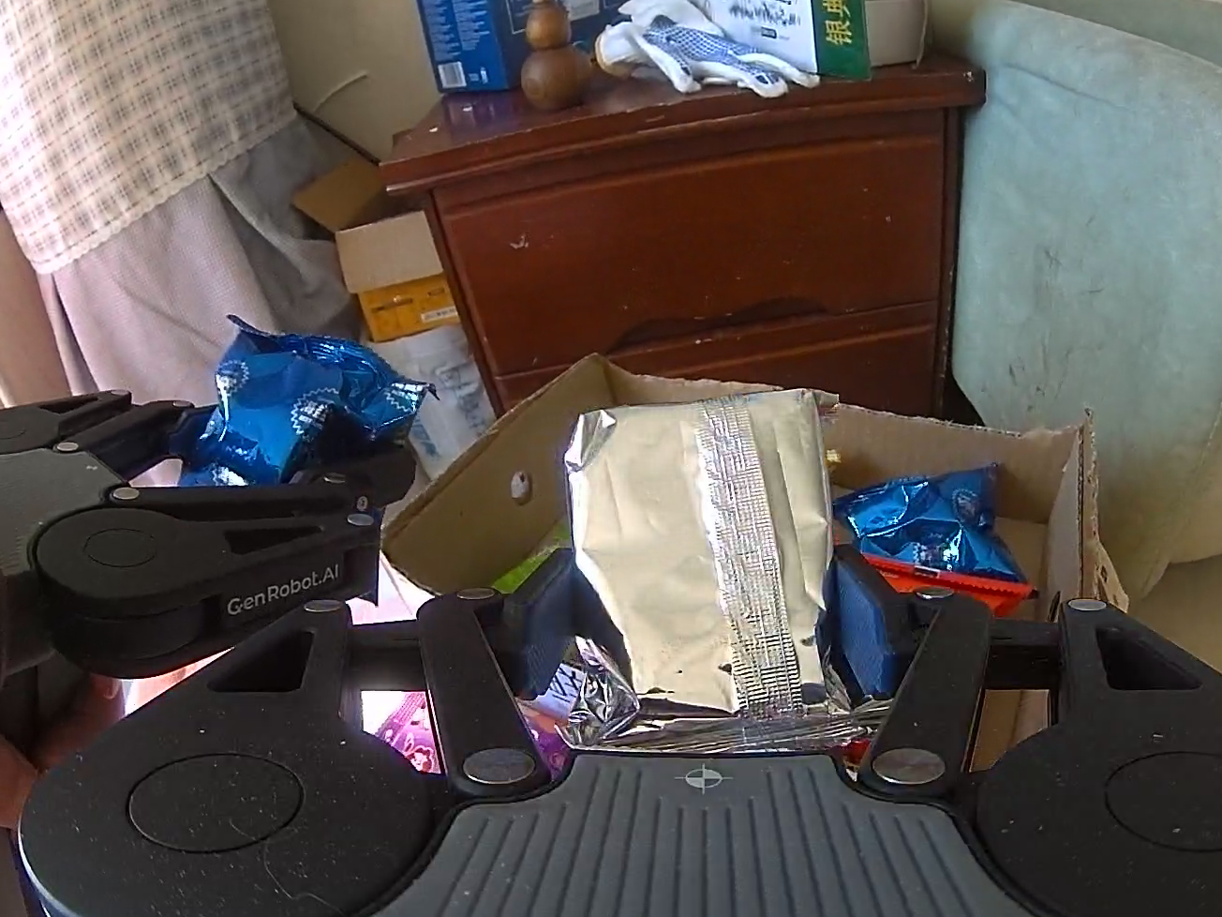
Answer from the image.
Query: If the robot finishes with the small blue packet at pixel [920, 521] and moves on to the silver foil packet at pixel [696, 508], is its sideways motion in the image to the left or right?
Result: Left
Query: If a person described the silver foil packet at pixel [696, 508] as being to the left of the small blue packet at pixel [920, 521] here, did they make an error?
Result: No
